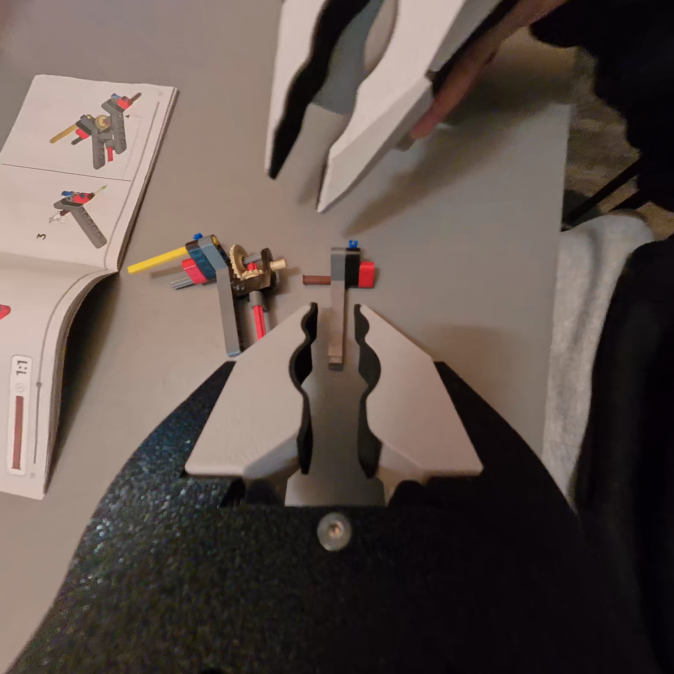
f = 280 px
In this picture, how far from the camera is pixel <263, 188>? 0.182 m
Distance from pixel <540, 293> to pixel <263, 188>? 0.181 m
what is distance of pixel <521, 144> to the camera 0.183 m
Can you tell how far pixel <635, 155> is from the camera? 1.019 m
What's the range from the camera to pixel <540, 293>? 0.165 m
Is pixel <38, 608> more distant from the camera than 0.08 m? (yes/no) Yes
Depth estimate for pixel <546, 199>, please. 0.176 m
